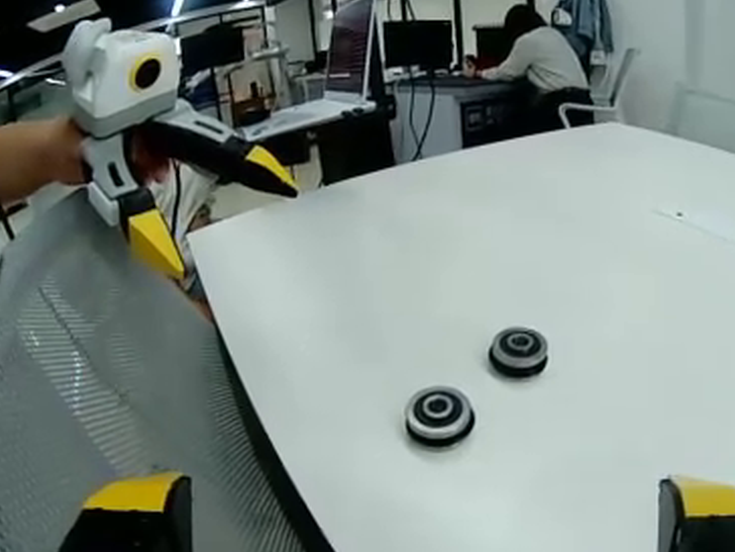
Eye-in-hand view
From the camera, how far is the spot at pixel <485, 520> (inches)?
That's 8.0 in.

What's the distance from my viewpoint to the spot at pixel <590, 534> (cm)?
I'd estimate 17.7 cm.

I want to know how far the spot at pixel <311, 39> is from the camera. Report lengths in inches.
About 189.4 in from the camera.

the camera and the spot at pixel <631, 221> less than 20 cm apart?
no

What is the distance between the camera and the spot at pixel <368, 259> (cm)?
Close to 48.4 cm.

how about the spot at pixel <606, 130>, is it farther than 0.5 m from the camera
yes

